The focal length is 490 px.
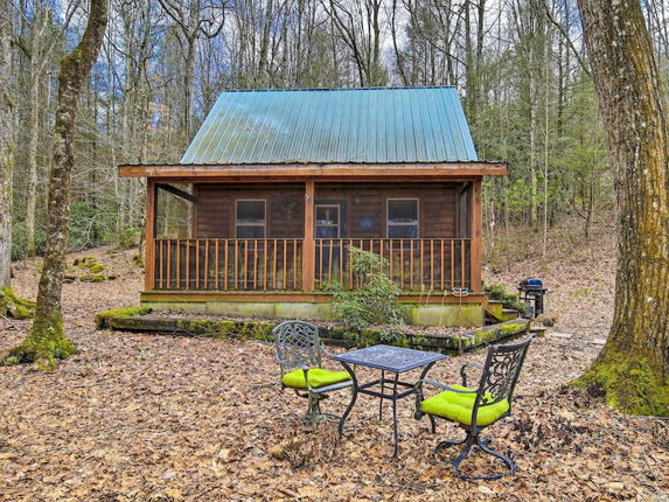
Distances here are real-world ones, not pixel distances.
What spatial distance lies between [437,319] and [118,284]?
12.2 meters

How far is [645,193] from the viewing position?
14.2 feet

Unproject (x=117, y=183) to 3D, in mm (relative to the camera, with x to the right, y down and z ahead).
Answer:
(-8417, -2611, 19478)

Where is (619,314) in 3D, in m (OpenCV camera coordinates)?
(2.72, 0.61, 4.52)

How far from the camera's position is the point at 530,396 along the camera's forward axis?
16.2 ft

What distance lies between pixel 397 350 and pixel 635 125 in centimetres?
305

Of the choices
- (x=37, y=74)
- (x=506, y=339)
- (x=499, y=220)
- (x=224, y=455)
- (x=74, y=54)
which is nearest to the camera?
(x=224, y=455)

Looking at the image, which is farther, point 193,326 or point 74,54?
point 193,326

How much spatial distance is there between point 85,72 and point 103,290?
9.89m

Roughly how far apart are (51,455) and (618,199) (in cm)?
529

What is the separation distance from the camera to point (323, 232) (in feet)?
38.9

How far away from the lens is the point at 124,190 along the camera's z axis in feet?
67.6

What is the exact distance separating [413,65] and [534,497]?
83.1 feet

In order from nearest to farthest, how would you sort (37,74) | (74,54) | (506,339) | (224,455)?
(224,455) < (74,54) < (506,339) < (37,74)

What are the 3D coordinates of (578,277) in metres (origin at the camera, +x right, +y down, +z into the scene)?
(7.92, 0.85, 15.44)

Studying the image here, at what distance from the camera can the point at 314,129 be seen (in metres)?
12.1

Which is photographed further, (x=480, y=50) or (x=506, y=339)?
(x=480, y=50)

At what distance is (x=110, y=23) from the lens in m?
21.5

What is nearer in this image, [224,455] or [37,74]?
[224,455]

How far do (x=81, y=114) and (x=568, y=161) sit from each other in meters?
18.3

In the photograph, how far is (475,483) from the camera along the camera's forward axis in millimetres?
3324

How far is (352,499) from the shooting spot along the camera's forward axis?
10.4 feet

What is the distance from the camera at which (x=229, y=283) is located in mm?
9662
